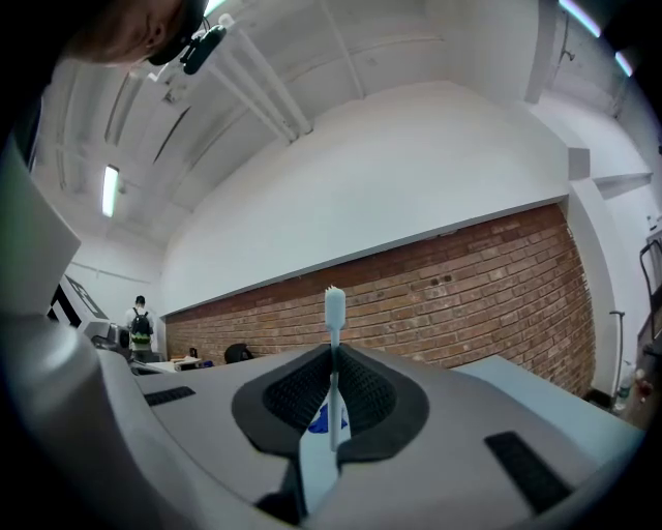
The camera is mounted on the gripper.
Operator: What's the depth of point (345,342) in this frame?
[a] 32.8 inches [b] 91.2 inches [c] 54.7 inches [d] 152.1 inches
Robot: a
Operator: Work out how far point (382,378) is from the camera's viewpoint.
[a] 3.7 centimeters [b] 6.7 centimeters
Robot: b
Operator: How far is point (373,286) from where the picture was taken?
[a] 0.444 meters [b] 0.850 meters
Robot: b
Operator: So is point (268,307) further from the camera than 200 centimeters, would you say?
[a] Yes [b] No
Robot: b
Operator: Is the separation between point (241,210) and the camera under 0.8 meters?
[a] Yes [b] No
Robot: b
